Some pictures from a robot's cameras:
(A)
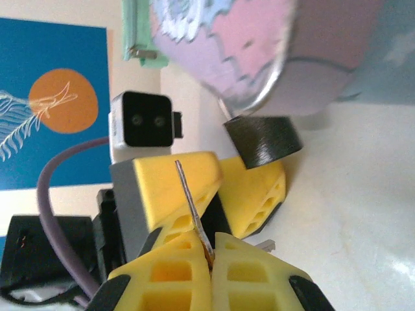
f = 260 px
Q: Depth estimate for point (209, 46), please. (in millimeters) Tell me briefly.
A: Point (209, 46) is at a depth of 64 millimetres.
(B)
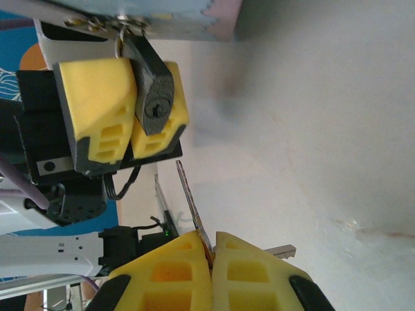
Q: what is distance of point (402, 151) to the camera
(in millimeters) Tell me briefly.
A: Point (402, 151) lies at roughly 76 millimetres from the camera.
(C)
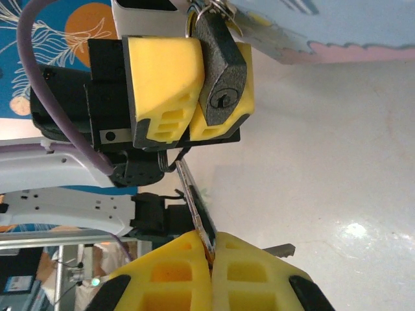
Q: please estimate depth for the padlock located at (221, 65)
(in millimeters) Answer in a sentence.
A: The distance from the camera to the padlock located at (221, 65) is 85 millimetres.
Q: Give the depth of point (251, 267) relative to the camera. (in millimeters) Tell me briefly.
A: The camera is separated from point (251, 267) by 72 millimetres.
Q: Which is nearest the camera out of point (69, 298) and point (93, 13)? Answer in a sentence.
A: The nearer to the camera, of point (69, 298) and point (93, 13), is point (93, 13).
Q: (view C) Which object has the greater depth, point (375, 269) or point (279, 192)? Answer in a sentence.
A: Between point (375, 269) and point (279, 192), the object deeper in the scene is point (279, 192).
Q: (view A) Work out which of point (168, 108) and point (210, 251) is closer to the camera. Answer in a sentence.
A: Of point (168, 108) and point (210, 251), the one in front from the camera's view is point (210, 251).
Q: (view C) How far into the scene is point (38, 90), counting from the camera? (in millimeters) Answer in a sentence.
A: The estimated depth of point (38, 90) from the camera is 144 millimetres.
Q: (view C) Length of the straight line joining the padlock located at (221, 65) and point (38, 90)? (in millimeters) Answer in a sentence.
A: From the padlock located at (221, 65) to point (38, 90) it is 117 millimetres.
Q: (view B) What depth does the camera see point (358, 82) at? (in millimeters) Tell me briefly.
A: Point (358, 82) has a depth from the camera of 89 millimetres.
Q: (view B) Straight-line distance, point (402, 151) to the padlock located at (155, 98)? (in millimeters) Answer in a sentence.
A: In the real scene, point (402, 151) and the padlock located at (155, 98) are separated by 87 millimetres, point to point.
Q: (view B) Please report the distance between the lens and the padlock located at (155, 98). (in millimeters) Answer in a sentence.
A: The padlock located at (155, 98) appears at a camera distance of 104 millimetres.
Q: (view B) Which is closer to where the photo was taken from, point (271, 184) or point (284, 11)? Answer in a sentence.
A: Of point (271, 184) and point (284, 11), the one in front from the camera's view is point (284, 11).
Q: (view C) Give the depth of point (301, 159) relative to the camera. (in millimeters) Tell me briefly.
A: From the lens, point (301, 159) is about 212 millimetres away.
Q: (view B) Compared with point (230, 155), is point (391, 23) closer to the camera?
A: yes
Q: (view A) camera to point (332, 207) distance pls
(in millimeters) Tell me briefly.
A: Looking through the camera, point (332, 207) is about 125 millimetres away.
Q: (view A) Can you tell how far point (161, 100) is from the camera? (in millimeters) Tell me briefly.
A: Point (161, 100) has a depth from the camera of 198 millimetres.
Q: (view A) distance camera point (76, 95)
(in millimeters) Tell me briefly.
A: From the lens, point (76, 95) is about 650 millimetres away.
